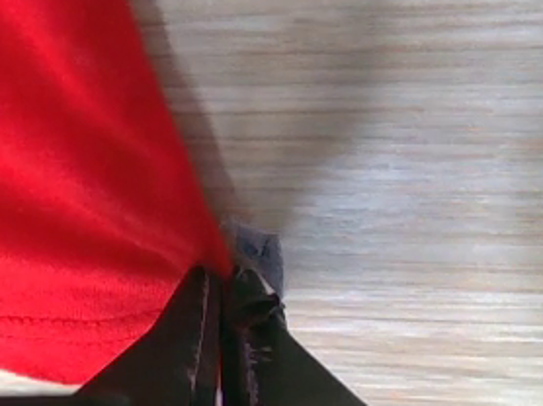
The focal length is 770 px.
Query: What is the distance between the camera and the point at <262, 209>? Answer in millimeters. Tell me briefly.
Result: The depth of the point at <262, 209> is 136mm.
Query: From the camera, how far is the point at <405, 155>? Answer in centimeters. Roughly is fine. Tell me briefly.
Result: In camera coordinates, the point at <405, 155> has a depth of 12cm.
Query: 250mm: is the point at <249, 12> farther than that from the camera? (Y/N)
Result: N
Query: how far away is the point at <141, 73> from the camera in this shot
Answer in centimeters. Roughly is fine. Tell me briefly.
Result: The point at <141, 73> sits 11cm from the camera.
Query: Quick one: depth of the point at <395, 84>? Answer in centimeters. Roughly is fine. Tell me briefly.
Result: The depth of the point at <395, 84> is 11cm.
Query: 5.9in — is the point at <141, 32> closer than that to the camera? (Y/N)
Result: Y
